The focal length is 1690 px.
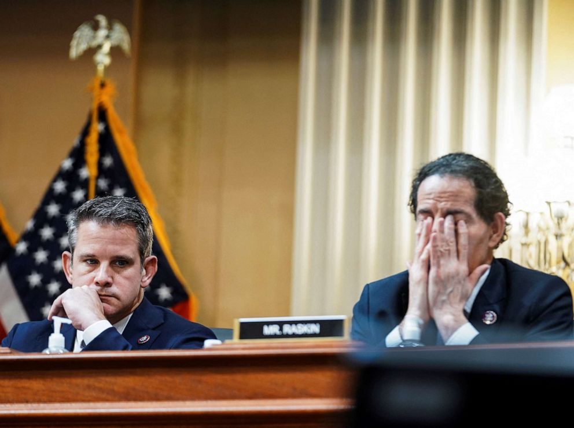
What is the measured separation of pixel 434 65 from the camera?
11.4 m

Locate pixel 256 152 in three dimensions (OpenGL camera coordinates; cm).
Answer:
(-22, 44, -1209)

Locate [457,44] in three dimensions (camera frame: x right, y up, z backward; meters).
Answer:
(1.15, 1.15, -11.43)

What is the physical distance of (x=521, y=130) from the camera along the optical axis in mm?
10924

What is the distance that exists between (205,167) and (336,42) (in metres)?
1.34

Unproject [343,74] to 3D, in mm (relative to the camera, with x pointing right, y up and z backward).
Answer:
(389, 953, -11550)

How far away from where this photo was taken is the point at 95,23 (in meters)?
12.0

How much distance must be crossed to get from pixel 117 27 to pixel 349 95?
1649mm

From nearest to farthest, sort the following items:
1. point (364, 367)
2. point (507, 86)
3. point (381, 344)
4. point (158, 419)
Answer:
point (364, 367) < point (158, 419) < point (381, 344) < point (507, 86)

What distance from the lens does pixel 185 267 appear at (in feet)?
38.9

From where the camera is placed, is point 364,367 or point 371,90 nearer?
point 364,367

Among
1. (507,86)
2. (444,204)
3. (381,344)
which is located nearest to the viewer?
(381,344)

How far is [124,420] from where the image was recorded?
3505 millimetres

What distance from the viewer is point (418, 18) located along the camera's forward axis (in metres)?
11.6

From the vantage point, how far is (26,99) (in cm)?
1216

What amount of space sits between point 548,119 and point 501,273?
5036mm

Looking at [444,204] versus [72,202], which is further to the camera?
[72,202]

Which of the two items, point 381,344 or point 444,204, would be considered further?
point 444,204

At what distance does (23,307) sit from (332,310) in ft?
6.62

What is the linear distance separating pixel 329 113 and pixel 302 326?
316 inches

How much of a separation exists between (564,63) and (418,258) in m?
5.74

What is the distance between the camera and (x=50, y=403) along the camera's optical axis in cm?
367

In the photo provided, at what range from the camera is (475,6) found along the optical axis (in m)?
11.2
